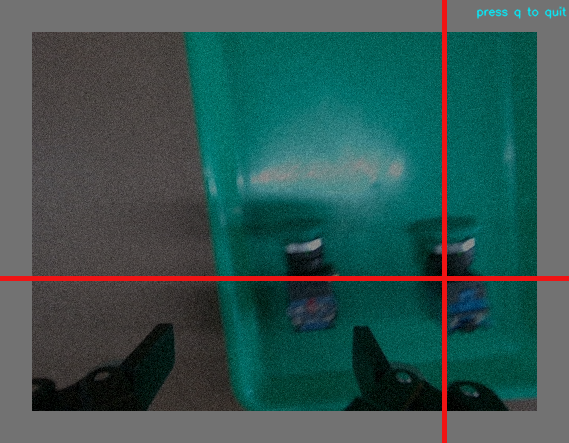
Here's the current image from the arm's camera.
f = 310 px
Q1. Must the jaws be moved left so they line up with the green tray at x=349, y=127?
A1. no

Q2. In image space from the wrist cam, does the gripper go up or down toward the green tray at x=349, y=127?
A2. up

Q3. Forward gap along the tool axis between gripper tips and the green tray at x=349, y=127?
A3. about 3.4 inches

